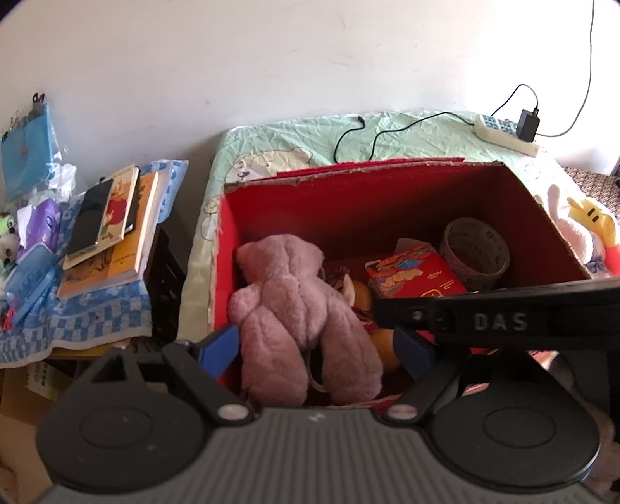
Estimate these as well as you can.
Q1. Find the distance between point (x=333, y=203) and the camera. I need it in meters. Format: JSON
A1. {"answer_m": 0.264}

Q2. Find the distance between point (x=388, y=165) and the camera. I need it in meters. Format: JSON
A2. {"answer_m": 0.243}

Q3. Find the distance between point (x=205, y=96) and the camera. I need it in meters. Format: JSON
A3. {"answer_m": 0.508}

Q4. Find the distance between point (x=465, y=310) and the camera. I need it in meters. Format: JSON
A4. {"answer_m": 0.093}

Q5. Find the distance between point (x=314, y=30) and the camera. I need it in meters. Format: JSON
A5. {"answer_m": 0.437}

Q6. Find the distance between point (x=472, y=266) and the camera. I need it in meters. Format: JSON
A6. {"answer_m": 0.315}

